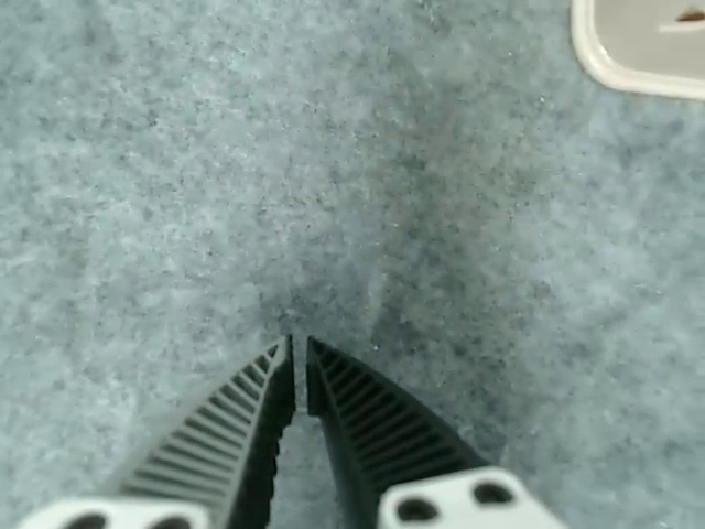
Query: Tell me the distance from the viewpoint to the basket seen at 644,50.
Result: 6.7 inches
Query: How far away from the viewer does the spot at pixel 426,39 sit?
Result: 7.0 inches
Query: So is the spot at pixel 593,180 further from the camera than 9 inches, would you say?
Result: no
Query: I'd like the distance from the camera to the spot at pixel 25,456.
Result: 6.9 inches
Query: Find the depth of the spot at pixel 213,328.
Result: 6.9 inches
